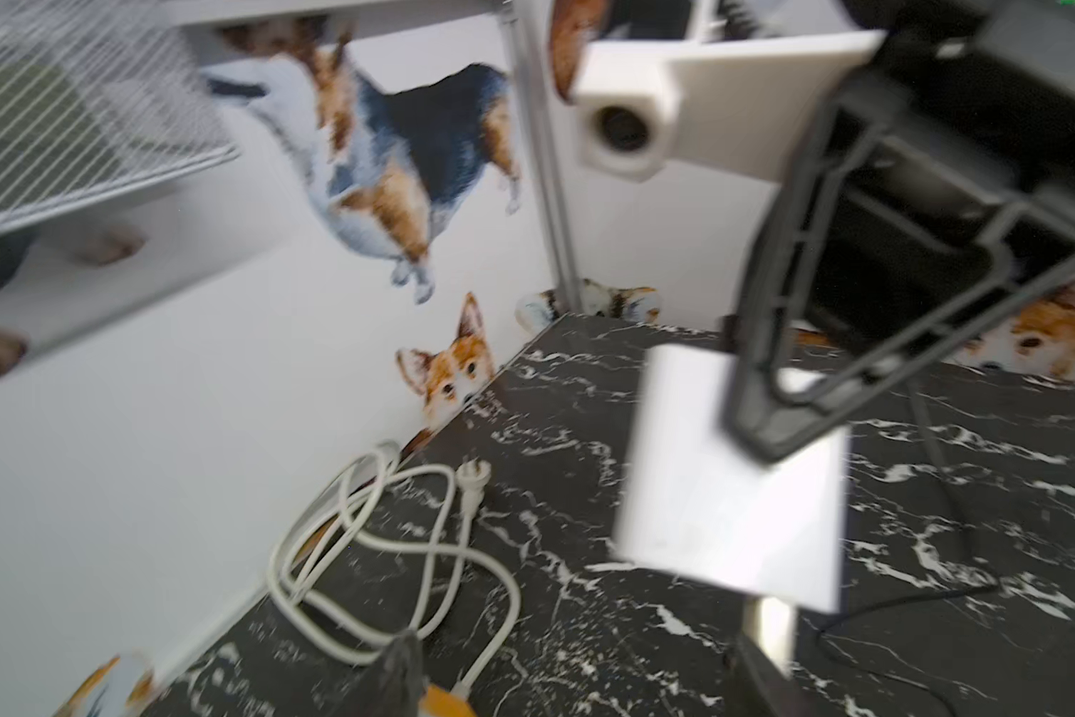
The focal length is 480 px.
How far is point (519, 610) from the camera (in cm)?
38.2
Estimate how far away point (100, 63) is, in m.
0.244
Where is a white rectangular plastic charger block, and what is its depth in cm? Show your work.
Pixel: (727, 521)
Opposite edges: (627, 453), (845, 497)
Span in the image = √((845 - 627)² + (497 - 453)²) = 222 px
True span ≈ 4.8 cm
Distance from the camera = focal length × true span / span in the image = 480 × 4.8 / 222 = 10.4 cm
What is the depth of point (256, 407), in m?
0.445
